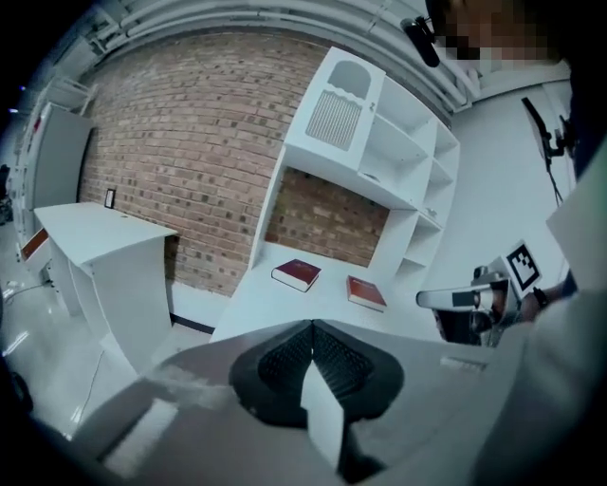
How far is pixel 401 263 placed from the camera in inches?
36.58

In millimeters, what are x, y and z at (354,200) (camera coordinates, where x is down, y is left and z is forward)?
(-292, -301, 858)

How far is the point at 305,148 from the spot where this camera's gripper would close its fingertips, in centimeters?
53.4

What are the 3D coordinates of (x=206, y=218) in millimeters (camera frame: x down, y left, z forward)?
(-167, 594, 741)

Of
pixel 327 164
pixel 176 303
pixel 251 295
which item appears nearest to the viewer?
pixel 251 295

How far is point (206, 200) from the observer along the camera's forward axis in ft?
2.349

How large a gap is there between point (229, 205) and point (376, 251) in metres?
0.937

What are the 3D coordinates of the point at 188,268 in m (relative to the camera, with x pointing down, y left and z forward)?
(0.141, 0.782, 0.786)

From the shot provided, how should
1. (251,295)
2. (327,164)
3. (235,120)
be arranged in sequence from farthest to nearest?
(235,120), (327,164), (251,295)

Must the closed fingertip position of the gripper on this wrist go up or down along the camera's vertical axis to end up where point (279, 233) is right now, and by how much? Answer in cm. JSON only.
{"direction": "up", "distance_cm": 13.5}

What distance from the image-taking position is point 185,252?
2.495 ft

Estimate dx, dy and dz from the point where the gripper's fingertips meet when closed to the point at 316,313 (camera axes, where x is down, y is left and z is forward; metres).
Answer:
(0.157, -0.022, 0.316)

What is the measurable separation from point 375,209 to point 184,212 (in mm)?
1217

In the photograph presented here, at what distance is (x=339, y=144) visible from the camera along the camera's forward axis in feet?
1.556

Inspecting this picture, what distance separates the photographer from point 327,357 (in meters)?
0.084

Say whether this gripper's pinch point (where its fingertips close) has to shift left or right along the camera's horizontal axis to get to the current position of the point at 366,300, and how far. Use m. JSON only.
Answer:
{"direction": "right", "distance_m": 0.240}

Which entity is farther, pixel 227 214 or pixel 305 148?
pixel 227 214

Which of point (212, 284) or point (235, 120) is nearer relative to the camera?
point (235, 120)

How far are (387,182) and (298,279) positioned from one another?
79.7 cm

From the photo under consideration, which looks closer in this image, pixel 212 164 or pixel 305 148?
pixel 305 148

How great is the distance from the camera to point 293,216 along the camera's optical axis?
0.826 metres

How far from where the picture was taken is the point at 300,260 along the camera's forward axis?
29.39 inches

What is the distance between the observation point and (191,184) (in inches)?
26.54

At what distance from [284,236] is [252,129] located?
66.6 cm

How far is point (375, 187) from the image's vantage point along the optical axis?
58.6 centimetres

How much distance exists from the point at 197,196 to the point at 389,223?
116.7 centimetres

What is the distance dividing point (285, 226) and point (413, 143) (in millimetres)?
833
